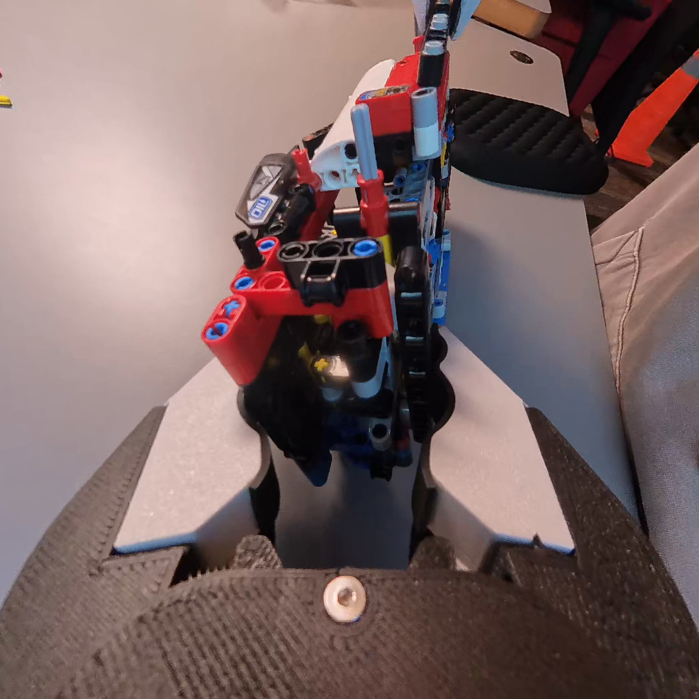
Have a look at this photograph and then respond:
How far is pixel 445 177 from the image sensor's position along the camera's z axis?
0.190m

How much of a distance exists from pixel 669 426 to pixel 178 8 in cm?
53.1

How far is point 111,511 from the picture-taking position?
65 millimetres

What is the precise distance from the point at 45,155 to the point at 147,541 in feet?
0.879

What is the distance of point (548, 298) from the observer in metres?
0.258

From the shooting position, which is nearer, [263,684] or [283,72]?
[263,684]

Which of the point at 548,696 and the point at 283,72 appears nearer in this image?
the point at 548,696

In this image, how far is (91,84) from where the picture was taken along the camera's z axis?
265mm

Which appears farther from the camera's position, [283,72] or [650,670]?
[283,72]

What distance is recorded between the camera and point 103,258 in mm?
191

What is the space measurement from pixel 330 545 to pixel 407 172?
0.473ft

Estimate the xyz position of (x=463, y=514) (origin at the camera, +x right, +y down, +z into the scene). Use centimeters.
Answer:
(2.2, 3.1, 6.5)

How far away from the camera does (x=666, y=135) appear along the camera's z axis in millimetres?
2531

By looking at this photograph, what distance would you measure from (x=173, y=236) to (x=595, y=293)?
0.303 meters

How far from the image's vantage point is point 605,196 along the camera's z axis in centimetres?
187.8

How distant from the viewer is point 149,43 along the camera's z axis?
310 mm

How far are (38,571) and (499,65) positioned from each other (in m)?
0.637

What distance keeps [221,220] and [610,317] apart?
28.2cm

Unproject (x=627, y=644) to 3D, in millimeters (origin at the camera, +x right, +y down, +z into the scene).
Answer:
(39, 41, 48)

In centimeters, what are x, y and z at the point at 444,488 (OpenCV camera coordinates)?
(1.9, 2.8, 6.9)

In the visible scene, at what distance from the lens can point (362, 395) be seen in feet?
0.304
